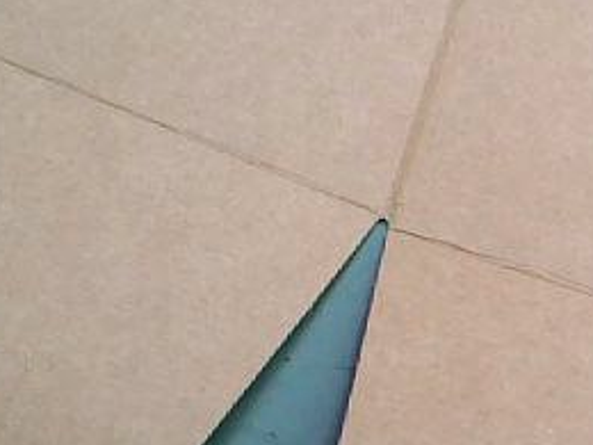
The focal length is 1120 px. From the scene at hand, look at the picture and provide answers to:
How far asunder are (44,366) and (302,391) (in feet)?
0.140

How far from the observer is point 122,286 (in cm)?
19.7

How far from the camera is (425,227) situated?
21.0 centimetres

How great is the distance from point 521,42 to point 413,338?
0.070 metres

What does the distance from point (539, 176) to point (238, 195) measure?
0.194 feet

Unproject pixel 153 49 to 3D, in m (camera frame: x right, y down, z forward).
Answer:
(-0.026, -0.032, 0.217)

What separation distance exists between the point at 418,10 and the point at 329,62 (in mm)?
23

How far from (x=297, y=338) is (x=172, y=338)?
0.072 ft

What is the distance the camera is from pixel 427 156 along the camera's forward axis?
0.709 ft

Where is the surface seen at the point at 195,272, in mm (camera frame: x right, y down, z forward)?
(-17, 9, 200)

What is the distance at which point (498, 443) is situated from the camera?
0.638 feet

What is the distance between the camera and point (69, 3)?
218mm

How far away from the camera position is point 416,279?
20.6 centimetres

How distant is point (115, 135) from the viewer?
0.683 ft

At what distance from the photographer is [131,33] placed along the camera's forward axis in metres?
0.217

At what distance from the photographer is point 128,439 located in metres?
0.187

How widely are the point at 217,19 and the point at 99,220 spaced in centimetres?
4.7

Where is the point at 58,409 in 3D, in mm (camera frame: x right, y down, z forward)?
(-38, 30, 187)
